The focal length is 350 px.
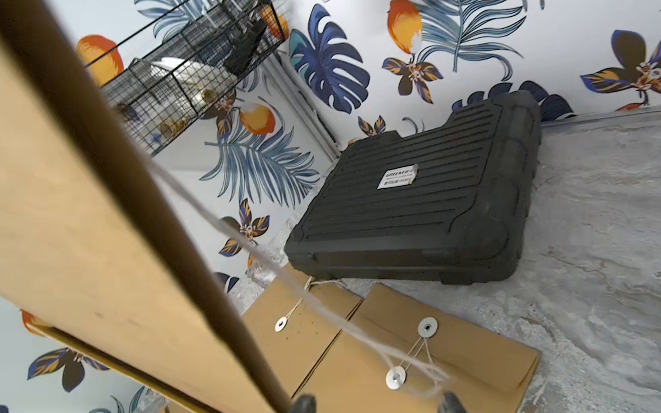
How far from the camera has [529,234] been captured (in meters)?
0.387

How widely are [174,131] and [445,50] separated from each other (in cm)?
47.5

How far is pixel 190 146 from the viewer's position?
0.776 meters

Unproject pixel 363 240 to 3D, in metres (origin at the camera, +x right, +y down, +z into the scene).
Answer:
(0.046, 0.043, 0.458)

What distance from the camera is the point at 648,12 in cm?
36.5

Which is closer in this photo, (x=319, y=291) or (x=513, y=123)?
(x=513, y=123)

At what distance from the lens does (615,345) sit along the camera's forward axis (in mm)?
256

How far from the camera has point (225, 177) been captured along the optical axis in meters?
0.818

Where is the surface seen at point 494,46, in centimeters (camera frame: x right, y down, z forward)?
(25.8, -23.3, 51.3)

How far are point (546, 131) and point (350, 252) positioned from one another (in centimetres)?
35.0

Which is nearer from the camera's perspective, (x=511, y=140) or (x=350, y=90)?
(x=511, y=140)

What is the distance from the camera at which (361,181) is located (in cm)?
57.4

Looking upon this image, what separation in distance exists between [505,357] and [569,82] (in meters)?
0.401

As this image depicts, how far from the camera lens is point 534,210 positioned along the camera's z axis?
1.336 feet

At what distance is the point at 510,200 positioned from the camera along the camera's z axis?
361mm

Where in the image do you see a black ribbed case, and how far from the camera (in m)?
[423,204], 0.428 m

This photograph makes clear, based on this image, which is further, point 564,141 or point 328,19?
point 328,19

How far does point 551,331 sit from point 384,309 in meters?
0.205

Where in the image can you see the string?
(267, 257)
